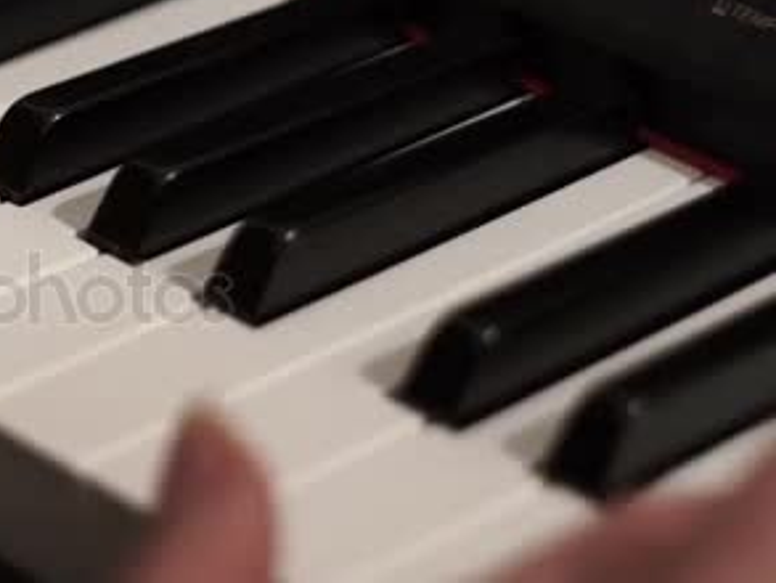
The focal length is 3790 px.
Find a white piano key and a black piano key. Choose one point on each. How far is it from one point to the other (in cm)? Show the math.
White piano key: pixel (321, 329), depth: about 57.4 cm
Black piano key: pixel (178, 94), depth: about 62.7 cm
Gap in the image plane: about 4.1 cm
Depth gap = 62.7 - 57.4 = 5.3 cm
Total distance = sqrt(gap in the image plane^2 + depth gap^2) = sqrt(4.1^2 + 5.3^2) = 6.7 cm
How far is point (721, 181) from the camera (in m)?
0.615
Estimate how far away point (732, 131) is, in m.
0.613
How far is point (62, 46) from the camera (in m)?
0.663
